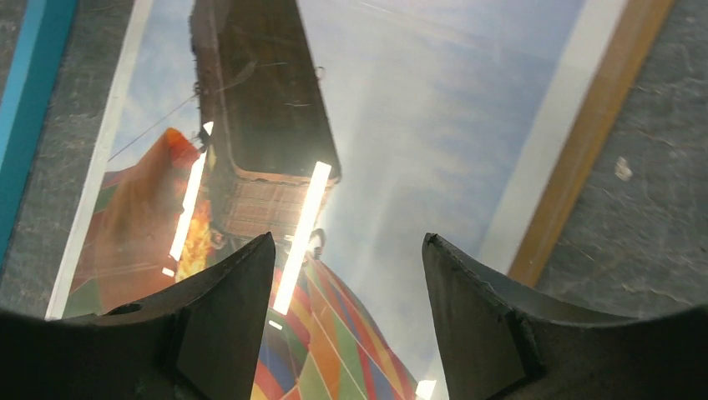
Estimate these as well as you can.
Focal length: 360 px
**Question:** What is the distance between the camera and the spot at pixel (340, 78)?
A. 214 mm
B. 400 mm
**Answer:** A

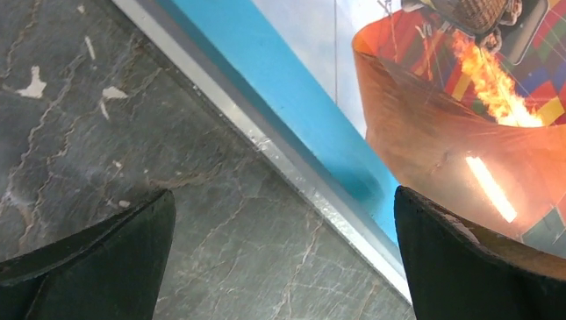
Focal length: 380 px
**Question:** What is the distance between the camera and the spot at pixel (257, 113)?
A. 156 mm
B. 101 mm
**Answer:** A

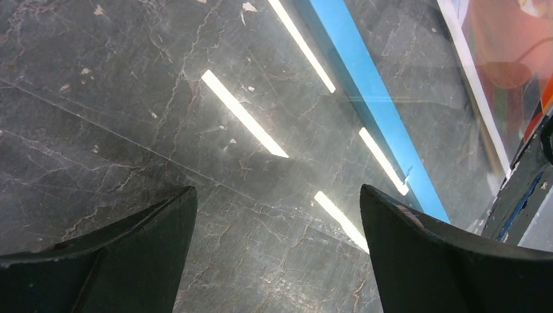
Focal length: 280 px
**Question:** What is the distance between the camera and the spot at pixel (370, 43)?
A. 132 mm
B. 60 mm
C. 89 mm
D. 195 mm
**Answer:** D

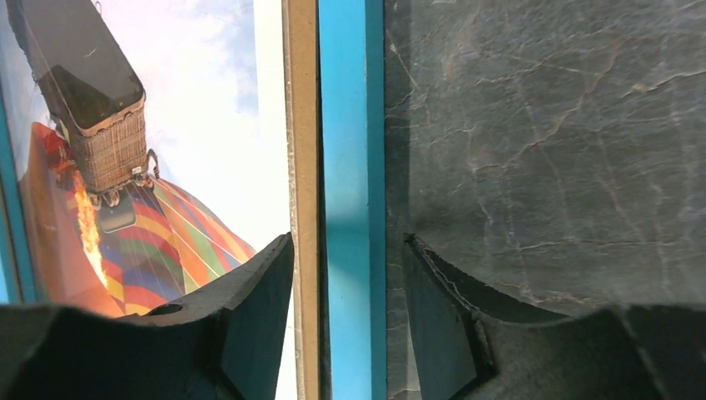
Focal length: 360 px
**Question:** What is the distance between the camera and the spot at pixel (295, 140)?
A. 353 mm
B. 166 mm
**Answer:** B

